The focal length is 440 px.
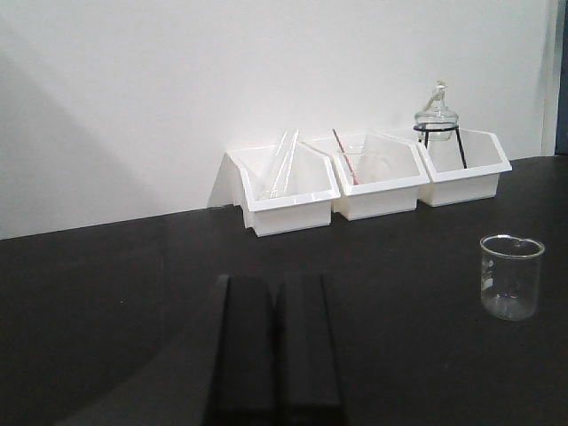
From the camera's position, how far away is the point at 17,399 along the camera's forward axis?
392 millimetres

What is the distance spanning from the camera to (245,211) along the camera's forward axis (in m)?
0.760

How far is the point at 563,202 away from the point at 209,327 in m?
0.819

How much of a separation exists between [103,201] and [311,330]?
820 mm

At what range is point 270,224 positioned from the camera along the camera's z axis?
0.707m

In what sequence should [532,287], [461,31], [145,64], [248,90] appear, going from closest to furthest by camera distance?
[532,287] < [145,64] < [248,90] < [461,31]

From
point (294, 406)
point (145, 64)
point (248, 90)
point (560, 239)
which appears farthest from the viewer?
point (248, 90)

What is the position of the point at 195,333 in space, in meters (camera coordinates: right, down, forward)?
(-0.016, 0.029, 0.090)

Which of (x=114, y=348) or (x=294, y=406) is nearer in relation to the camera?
(x=294, y=406)

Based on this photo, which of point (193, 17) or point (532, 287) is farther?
point (193, 17)

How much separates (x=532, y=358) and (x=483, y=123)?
73.5 cm

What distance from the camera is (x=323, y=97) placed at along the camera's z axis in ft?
2.945

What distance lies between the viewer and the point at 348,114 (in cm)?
92.1

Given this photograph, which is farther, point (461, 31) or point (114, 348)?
point (461, 31)

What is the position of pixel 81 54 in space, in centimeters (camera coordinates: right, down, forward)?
(-33.6, -24.2, 77.1)

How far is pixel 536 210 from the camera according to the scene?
720 millimetres

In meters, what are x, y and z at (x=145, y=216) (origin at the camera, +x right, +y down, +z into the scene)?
(-0.252, 0.047, 0.866)

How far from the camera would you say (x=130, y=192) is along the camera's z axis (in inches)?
33.41

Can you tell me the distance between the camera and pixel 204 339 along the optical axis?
0.286 ft

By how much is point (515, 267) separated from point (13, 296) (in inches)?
23.68

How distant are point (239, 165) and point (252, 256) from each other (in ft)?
0.536

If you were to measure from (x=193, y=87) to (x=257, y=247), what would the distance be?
0.349m

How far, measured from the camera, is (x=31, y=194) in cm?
80.5
